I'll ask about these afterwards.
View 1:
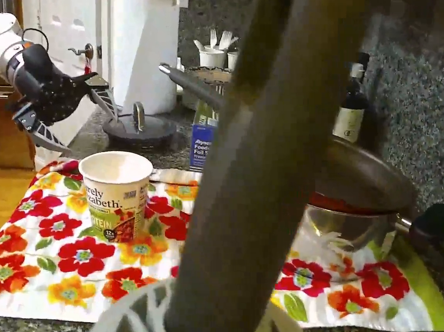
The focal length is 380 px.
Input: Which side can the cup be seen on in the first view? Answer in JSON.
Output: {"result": "left"}
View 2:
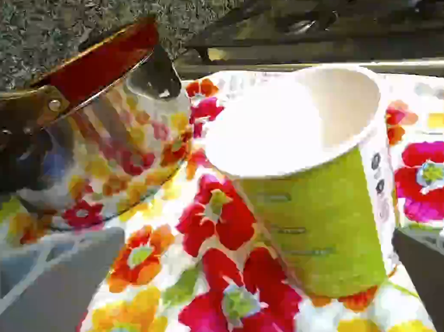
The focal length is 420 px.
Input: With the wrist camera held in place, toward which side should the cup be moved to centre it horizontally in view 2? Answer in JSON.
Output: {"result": "left"}
